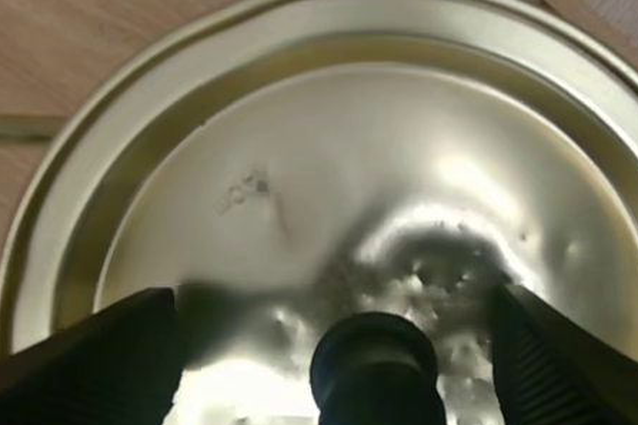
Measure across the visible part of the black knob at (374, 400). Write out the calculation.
Real size ≈ 2.1 cm
Endpoints: (318, 409), (437, 391)
Apparent size = √((437 - 318)² + (409 - 391)²) = 120 px
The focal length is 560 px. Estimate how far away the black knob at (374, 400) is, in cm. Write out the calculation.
Depth = focal length · real size / apparent size = 560 · 2.1 / 120 = 9.8 cm
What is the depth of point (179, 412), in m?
0.13
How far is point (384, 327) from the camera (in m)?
0.12
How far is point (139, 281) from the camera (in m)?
0.12
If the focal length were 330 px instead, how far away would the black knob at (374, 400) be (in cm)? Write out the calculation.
Depth = focal length · real size / apparent size = 330 · 2.1 / 120 = 5.8 cm
